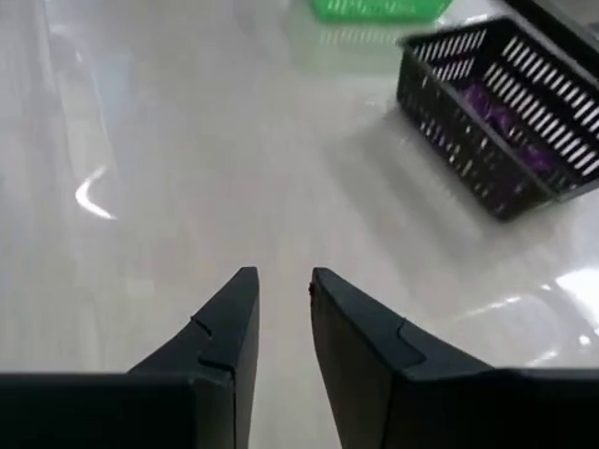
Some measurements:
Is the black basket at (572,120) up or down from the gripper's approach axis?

Up.

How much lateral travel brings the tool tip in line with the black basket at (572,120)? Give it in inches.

Right: 8.7 in.

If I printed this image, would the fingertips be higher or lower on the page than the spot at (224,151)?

Lower.

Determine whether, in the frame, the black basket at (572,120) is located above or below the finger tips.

Above.

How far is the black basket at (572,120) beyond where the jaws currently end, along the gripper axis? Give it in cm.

Approx. 20.4 cm.

